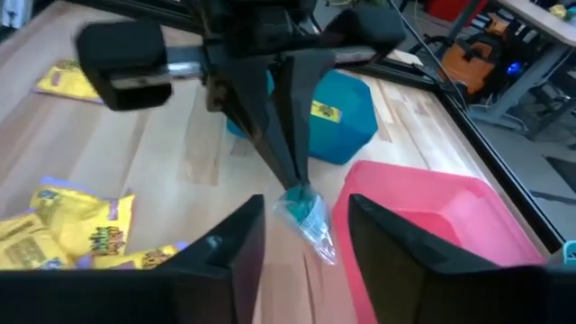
Of the spot at column 391, row 113 and the spot at column 248, row 304, the camera is closer to the spot at column 248, row 304.
Relative to the spot at column 28, row 94, the spot at column 408, row 65 is further back by 349 millimetres.
The image puts the spot at column 526, row 122 at a depth of 2931 millimetres.
The distance separating the spot at column 391, row 113 and the spot at column 248, row 304 is roughly 507 millimetres.
The estimated depth of the spot at column 23, row 17 from the camera is 392 millimetres.
